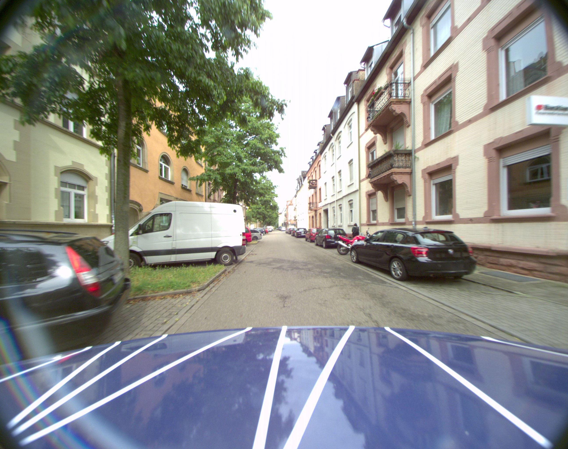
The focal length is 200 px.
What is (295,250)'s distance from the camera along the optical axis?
1440 cm

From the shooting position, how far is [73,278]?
7.05 ft

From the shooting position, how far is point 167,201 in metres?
15.9

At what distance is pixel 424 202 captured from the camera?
872cm

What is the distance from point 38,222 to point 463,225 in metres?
14.9

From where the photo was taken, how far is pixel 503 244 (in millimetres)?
5728

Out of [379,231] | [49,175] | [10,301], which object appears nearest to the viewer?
[10,301]

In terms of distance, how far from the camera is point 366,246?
23.4ft

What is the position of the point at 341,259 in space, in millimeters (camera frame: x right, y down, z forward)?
(2768, 1599, 9758)

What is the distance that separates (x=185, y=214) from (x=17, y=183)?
4.93 meters

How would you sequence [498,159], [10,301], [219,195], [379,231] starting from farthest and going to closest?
[219,195]
[379,231]
[498,159]
[10,301]

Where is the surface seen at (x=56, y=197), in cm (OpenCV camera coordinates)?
(-872, -112, 761)

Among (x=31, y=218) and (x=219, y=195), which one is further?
(x=219, y=195)

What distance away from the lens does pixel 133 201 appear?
11.8 metres

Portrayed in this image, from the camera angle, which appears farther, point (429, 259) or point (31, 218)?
point (31, 218)

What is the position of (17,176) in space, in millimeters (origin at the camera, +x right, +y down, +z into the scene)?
(-8481, -1584, 6315)

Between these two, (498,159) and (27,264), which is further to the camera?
(498,159)

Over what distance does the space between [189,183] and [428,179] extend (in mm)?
19305

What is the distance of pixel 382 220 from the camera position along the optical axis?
482 inches

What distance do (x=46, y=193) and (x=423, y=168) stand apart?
15.0m

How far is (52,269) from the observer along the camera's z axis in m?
2.05

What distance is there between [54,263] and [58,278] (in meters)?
0.20

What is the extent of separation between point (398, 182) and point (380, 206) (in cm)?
308
